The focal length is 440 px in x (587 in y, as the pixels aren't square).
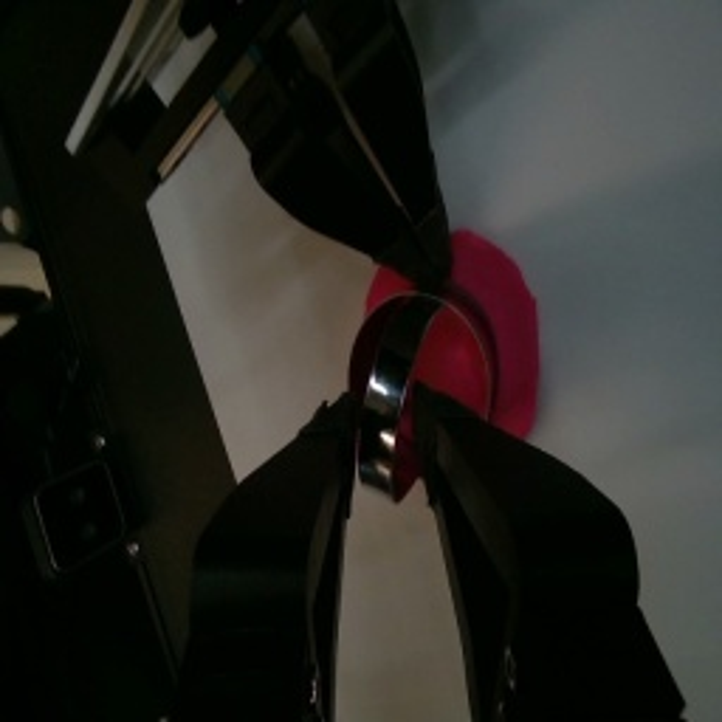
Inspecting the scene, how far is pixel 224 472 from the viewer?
27.2 cm

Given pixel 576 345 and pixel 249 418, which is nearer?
pixel 576 345

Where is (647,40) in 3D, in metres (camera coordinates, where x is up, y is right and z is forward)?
(0.087, 0.104, 0.158)

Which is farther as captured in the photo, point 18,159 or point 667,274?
point 18,159

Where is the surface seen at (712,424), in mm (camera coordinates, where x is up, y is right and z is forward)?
(-18, 131, 164)

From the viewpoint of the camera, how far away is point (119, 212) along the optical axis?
282 millimetres

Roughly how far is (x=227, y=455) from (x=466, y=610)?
19.6 centimetres

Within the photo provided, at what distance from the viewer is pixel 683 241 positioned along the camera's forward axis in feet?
0.527

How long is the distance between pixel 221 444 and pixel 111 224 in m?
0.132

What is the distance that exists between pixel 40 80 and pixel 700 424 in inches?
15.88

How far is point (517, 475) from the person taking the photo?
0.087 meters

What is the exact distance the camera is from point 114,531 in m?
0.294

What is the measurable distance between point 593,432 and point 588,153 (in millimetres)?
83

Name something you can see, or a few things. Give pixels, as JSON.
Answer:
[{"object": "wire handle", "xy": [393, 396]}]

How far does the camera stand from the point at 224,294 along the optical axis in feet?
0.824

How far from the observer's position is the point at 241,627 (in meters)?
0.070

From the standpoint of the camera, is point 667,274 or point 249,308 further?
point 249,308

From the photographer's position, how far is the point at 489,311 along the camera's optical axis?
0.179 m
